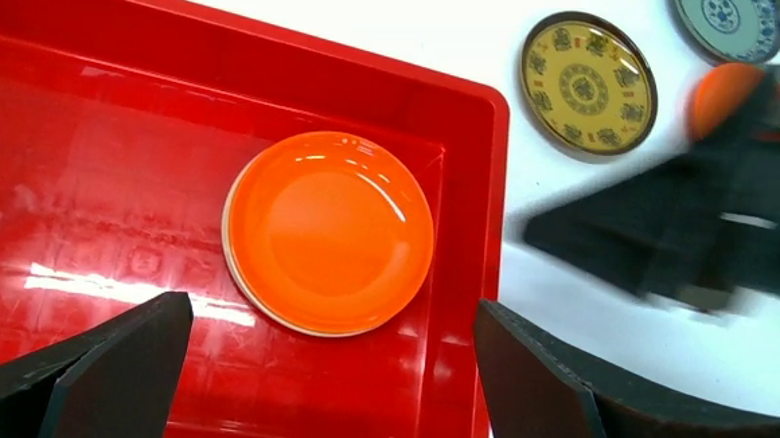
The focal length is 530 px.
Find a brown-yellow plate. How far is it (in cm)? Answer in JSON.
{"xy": [589, 89], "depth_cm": 51.2}
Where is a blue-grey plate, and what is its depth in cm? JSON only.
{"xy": [728, 3], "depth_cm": 58.8}
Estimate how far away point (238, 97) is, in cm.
41.8
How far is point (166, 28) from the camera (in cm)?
36.0
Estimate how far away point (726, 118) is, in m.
0.21
